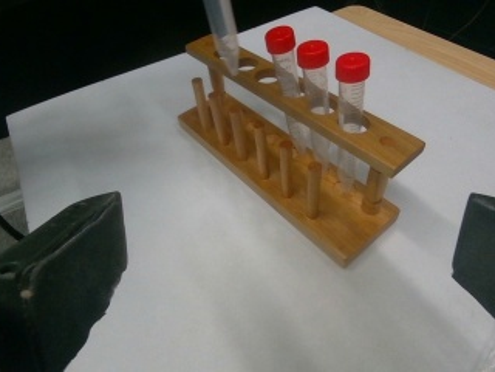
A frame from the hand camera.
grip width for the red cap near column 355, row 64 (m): 0.02
